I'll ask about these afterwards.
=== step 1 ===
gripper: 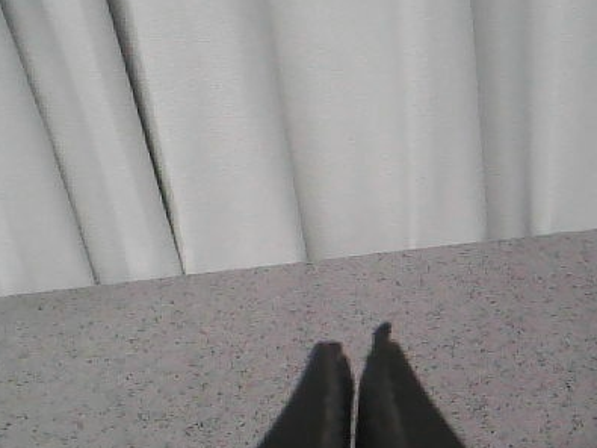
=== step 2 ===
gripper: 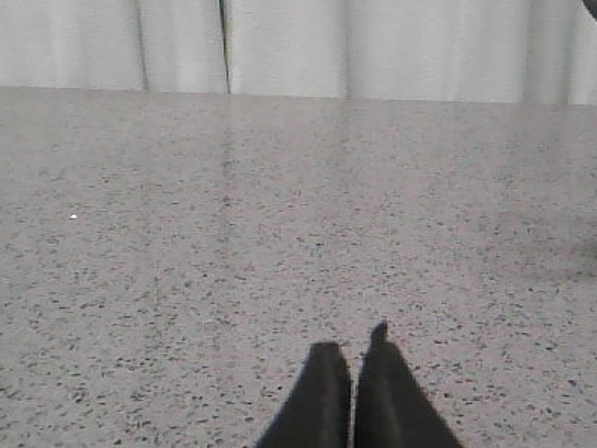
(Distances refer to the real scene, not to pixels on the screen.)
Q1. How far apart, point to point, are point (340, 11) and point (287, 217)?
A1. About 28.8 cm.

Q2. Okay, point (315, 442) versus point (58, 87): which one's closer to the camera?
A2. Point (315, 442).

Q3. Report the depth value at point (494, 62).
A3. About 63.7 cm.

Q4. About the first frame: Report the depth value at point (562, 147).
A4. About 59.9 cm.

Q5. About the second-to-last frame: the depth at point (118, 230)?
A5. About 63.0 cm.

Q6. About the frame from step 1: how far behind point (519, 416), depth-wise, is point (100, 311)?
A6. About 15.6 cm.

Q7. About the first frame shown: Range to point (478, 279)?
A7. About 59.2 cm.

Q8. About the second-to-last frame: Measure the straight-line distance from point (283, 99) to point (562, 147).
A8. About 23.4 cm.

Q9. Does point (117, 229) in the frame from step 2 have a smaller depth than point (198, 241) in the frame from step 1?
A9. Yes.

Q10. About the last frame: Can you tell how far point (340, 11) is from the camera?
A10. About 64.0 cm.

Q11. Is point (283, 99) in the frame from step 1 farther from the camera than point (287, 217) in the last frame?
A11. Yes.

